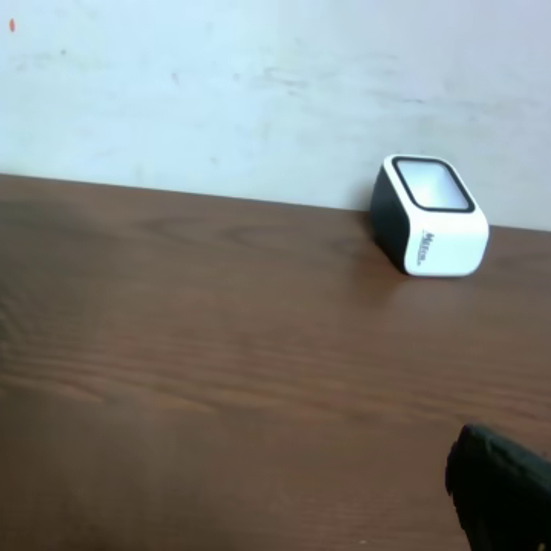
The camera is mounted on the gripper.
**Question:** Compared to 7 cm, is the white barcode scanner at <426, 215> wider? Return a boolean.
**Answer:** True

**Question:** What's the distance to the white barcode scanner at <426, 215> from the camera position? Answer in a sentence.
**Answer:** The depth of the white barcode scanner at <426, 215> is 47.8 cm.

